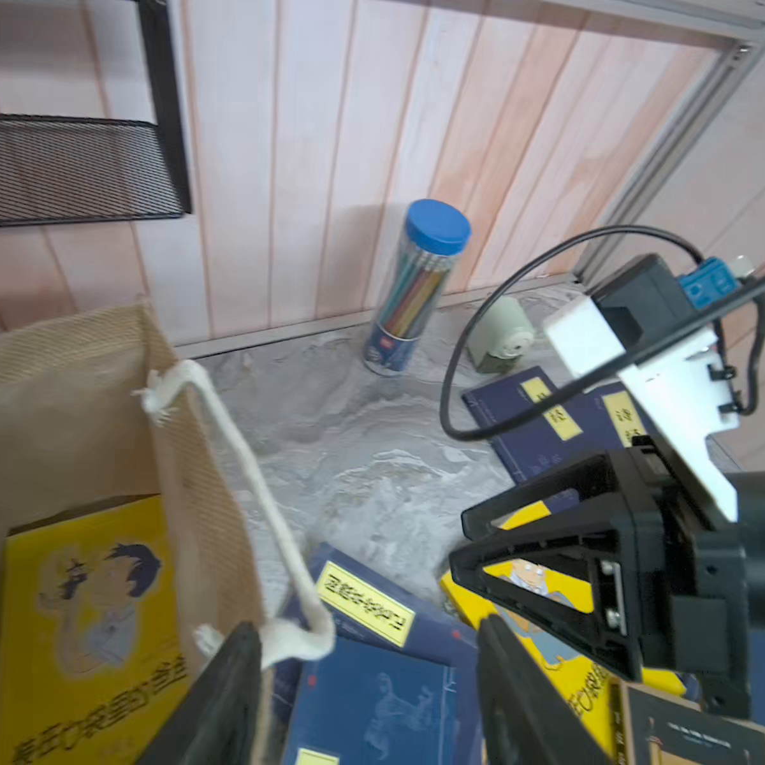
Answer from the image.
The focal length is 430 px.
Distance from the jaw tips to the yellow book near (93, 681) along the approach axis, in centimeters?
12.9 centimeters

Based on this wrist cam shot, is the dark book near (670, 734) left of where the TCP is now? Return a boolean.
False

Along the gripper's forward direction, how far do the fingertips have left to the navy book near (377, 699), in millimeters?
139 millimeters

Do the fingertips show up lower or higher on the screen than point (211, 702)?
Higher

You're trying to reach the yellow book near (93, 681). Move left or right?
Left

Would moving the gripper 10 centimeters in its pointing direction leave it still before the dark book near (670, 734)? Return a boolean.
True

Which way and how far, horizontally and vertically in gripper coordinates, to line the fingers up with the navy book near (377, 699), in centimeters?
0.7 centimeters to the right / 27.2 centimeters down

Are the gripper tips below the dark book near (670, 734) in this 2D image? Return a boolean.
False

